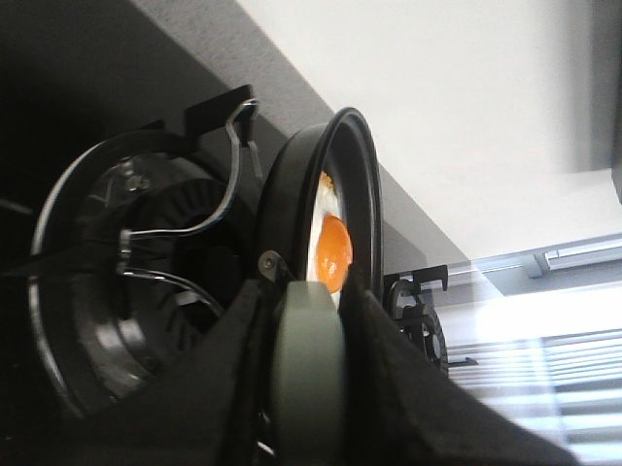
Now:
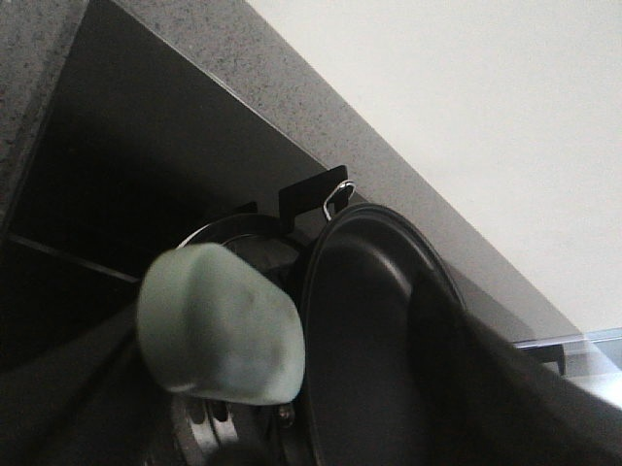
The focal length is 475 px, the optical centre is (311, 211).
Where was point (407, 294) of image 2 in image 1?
hidden
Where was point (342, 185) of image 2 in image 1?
[245, 104]
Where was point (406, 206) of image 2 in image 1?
hidden
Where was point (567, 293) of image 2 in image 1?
[459, 225]
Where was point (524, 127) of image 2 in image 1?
[425, 65]
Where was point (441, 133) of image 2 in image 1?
[351, 67]
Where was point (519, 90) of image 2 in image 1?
[421, 28]
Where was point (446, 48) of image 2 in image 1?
out of view
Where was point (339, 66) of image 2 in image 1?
out of view
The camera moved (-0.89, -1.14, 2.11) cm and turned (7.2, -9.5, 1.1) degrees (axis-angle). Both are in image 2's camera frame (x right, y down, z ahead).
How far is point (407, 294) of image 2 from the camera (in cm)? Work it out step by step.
In image 1: hidden, so can't triangulate
Depth by eye ~ 28.6 cm
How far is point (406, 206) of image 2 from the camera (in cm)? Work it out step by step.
In image 1: hidden, so can't triangulate
Depth by eye ~ 51.1 cm
